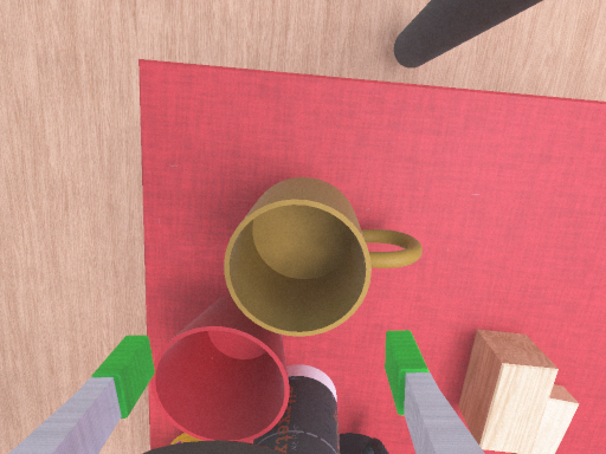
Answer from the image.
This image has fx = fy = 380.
Pick the nearer of the block at pixel <505, 390> and the surface at <12, 32>.
The block at pixel <505, 390>.

how far away is the cup at pixel <223, 376> from the camera in this shot
In cm, please.
Roughly 30.4 cm.

what is distance of the mug at pixel <307, 258> to the camera
In cm, please.
Roughly 29.5 cm.

am i right that the surface at <281, 330> is further from camera than the surface at <575, 137>
True or false?
False.

For this image, determine the depth of the surface at <562, 408>. In cm, please.
Roughly 30.0 cm.

